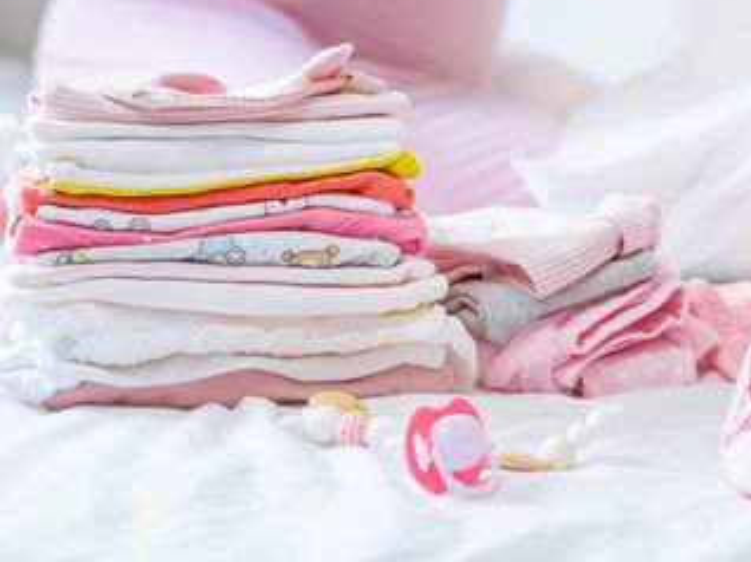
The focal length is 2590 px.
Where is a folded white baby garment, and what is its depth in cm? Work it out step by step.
Location: (209, 331)
Edge pixels: (10, 331), (440, 331)
Apparent size = 440 - 10 = 430 px
Real size ≈ 19.7 cm
Depth = focal length · real size / apparent size = 2590 · 19.7 / 430 = 118.7 cm
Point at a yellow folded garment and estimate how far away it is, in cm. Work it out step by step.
Location: (220, 180)
Edge pixels: (46, 185), (419, 166)
Apparent size = √((419 - 46)² + (185 - 166)²) = 373 px
Real size ≈ 17.1 cm
Depth = focal length · real size / apparent size = 2590 · 17.1 / 373 = 118.7 cm
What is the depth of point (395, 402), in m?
1.21
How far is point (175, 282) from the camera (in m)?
1.19
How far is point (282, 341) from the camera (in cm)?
120.4
